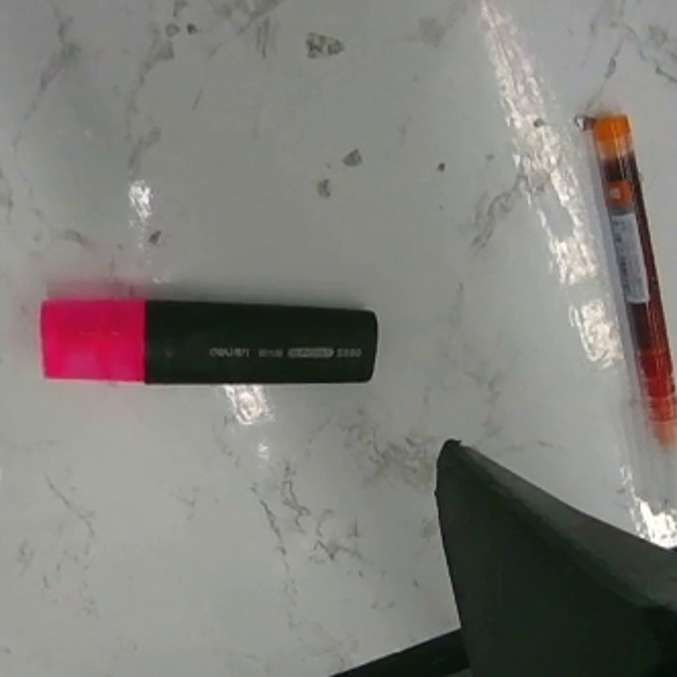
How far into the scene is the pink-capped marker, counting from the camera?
It's about 24.7 cm away.
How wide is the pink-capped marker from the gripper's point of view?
I'd say 2.5 cm.
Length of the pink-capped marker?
10.4 cm end to end.
